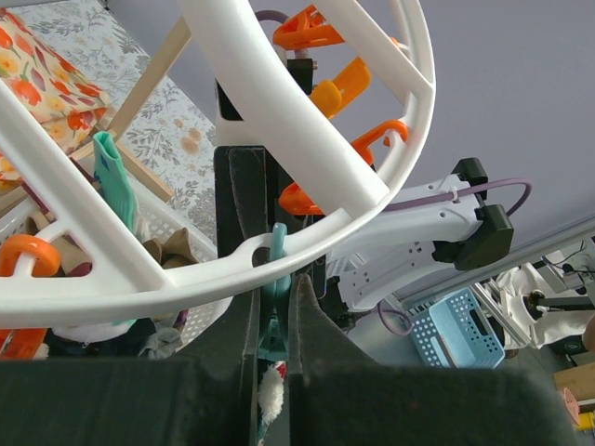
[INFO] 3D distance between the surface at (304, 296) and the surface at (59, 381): 3.4 in.
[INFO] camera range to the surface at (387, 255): 20.8 in.
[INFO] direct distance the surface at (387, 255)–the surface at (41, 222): 16.1 in.
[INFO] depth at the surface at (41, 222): 16.2 in.
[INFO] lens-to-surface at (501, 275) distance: 62.5 in.
